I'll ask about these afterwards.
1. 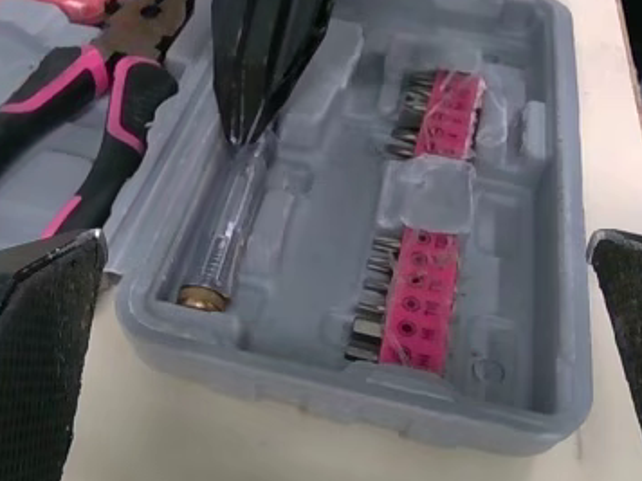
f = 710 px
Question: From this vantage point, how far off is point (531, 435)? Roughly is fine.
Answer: Approximately 17 cm.

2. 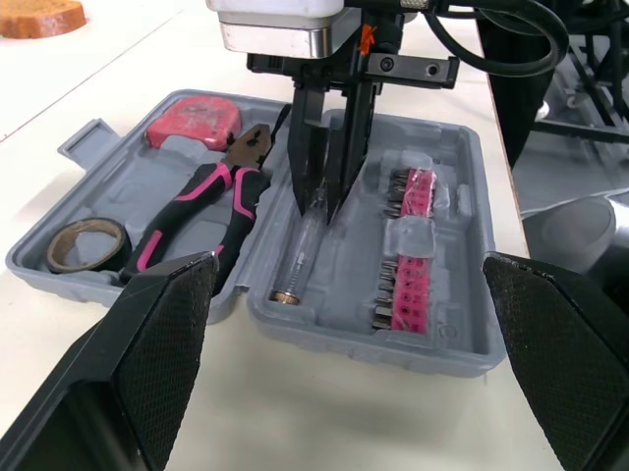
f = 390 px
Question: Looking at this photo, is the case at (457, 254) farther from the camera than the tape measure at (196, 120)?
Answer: No.

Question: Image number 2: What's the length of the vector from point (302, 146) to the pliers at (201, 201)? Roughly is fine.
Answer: Somewhere around 8 cm.

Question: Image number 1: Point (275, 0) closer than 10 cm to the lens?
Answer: No.

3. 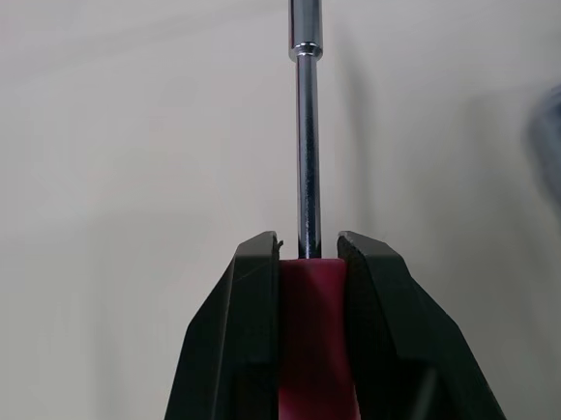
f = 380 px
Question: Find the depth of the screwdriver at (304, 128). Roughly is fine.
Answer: Depth: 9 cm.

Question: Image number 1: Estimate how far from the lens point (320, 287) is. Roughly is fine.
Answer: Looks like 20 cm.

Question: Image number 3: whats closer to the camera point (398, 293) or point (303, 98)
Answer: It's point (398, 293).

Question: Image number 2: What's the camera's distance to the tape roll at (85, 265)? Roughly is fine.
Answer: The depth is 21 cm.

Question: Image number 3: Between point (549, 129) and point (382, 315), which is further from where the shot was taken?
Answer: Point (549, 129).

